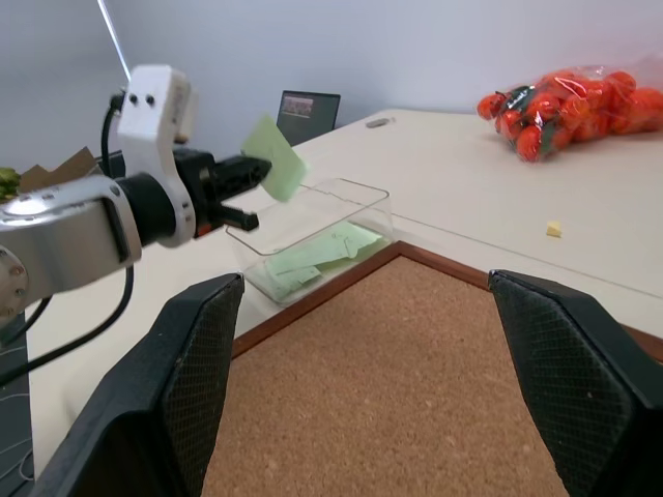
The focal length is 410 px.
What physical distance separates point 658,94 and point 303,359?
54.6cm

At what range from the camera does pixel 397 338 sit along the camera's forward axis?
0.289 m

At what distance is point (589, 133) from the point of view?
0.525 metres

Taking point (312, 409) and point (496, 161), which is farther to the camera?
point (496, 161)

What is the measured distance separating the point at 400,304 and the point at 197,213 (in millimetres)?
169

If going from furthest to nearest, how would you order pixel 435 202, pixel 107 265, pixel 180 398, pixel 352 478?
1. pixel 435 202
2. pixel 107 265
3. pixel 352 478
4. pixel 180 398

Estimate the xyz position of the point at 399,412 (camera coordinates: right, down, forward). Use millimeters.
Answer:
(43, 96, 234)

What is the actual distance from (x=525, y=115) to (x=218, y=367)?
0.571 m

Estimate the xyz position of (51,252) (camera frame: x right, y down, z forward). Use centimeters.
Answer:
(-14.9, 0.2, 21.7)

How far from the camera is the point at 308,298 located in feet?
1.171

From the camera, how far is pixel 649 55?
21.25 inches

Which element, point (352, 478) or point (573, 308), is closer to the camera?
point (573, 308)

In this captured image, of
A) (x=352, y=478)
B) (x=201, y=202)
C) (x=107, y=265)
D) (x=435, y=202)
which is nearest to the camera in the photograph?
(x=352, y=478)

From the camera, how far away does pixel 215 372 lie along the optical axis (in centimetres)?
7.7

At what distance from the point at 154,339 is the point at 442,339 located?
0.795ft

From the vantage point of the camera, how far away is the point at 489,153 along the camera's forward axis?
23.01 inches

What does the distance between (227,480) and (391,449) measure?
0.306ft

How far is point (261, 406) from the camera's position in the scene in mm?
264

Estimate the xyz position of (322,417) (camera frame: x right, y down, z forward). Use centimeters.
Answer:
(-0.2, 10.3, 24.4)

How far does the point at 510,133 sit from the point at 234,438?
1.693 ft

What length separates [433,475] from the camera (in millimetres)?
199

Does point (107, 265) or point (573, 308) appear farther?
point (107, 265)

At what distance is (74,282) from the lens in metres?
0.229
